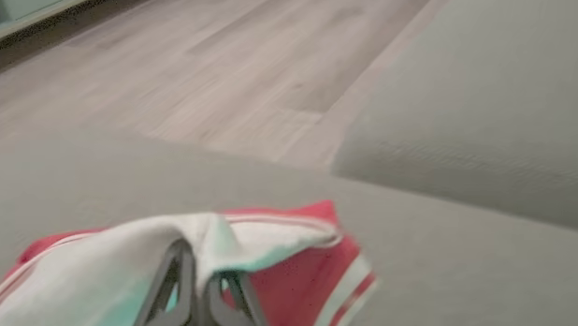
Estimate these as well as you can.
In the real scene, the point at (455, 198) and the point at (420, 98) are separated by 12.9 cm, point to point.
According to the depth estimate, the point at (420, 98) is 56.1 cm from the camera.
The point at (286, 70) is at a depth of 155.9 cm.
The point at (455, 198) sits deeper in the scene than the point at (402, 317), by 22.3 cm.
